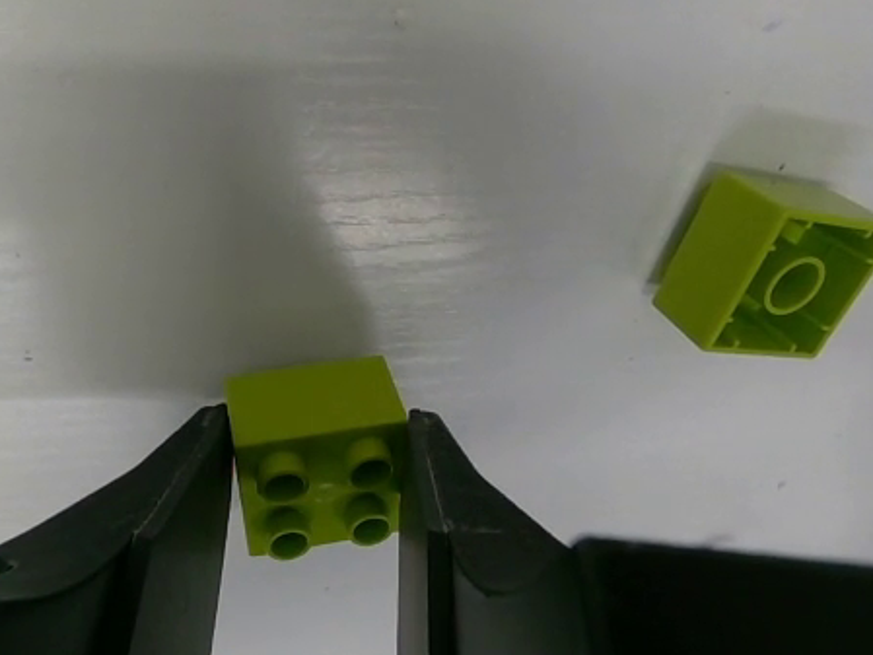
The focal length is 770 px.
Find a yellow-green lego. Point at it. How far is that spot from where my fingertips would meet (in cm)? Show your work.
Where the fingertips would meet: at (297, 430), depth ≈ 14.9 cm
Yellow-green lego: at (776, 259), depth ≈ 14.9 cm
Forward = object depth - fingertip depth = 14.9 - 14.9 = 0.0 cm
Right of the fingertips ≈ 9.4 cm
Down from the fingertips ≈ -3.4 cm
Straight-line distance = √(forward² + right² + down²) = √(0.0² + 9.4² + (-3.4)²) = 10.0 cm
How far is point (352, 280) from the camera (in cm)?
14.9
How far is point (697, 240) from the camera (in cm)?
15.6
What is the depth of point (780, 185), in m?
0.153
